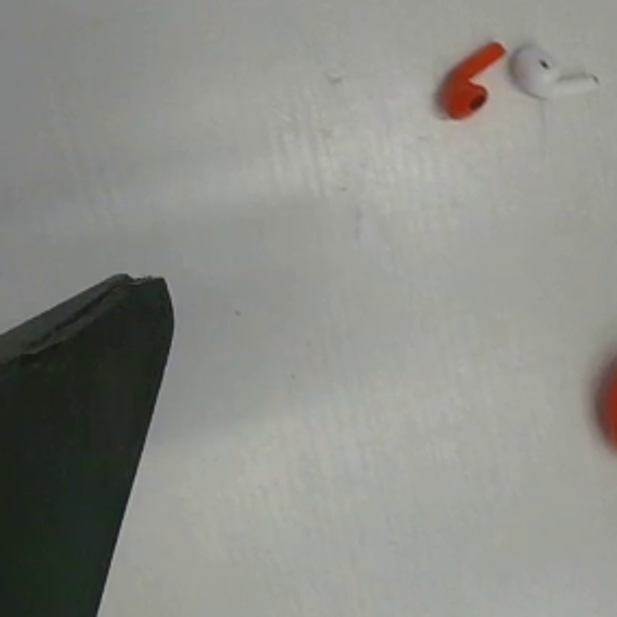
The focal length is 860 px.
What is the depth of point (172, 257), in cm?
27.0
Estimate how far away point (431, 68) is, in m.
0.294
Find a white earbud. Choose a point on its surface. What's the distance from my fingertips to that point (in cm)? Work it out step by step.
Where the fingertips would meet: at (407, 292), depth ≈ 14.9 cm
White earbud: at (533, 70), depth ≈ 30.1 cm
Forward = object depth - fingertip depth = 30.1 - 14.9 = 15.2 cm
Right of the fingertips ≈ 4.4 cm
Down from the fingertips ≈ -6.0 cm
Distance = sqrt(forward^2 + right^2 + down^2) = sqrt(15.2^2 + 4.4^2 + (-6.0)^2) = 16.9 cm
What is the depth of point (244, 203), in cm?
27.6
